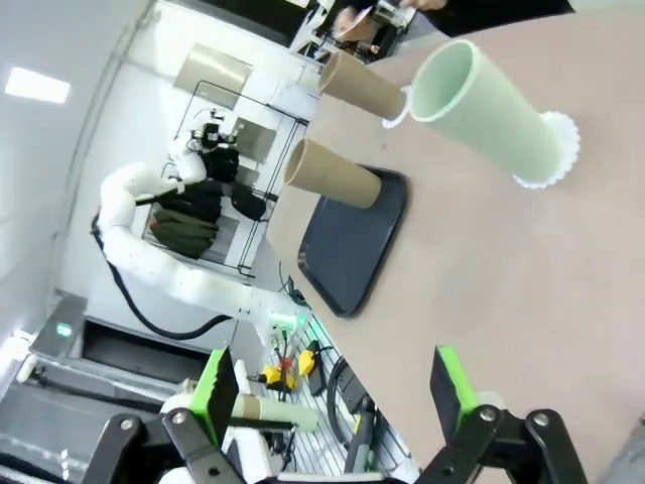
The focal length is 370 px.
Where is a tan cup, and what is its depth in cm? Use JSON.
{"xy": [316, 170], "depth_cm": 57.6}
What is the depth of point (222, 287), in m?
1.037
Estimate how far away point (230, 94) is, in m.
3.928
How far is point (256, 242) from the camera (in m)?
4.556
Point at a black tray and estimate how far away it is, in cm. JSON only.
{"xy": [348, 239], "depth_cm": 69.5}
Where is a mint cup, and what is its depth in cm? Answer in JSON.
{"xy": [465, 98], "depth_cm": 25.2}
